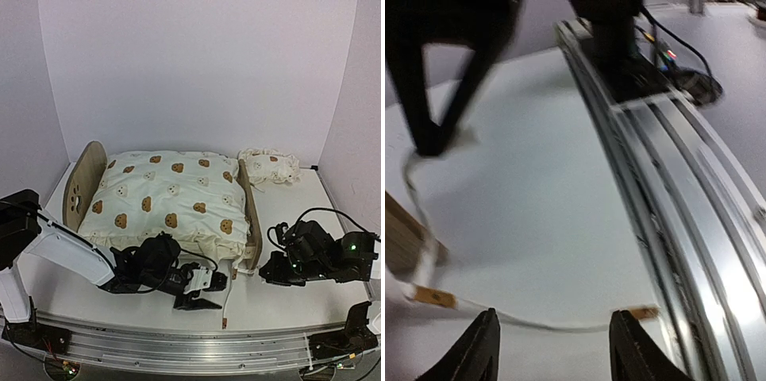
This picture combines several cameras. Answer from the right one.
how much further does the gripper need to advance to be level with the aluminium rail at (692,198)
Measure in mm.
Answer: 116 millimeters
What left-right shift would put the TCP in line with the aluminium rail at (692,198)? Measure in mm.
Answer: Right: 109 millimeters
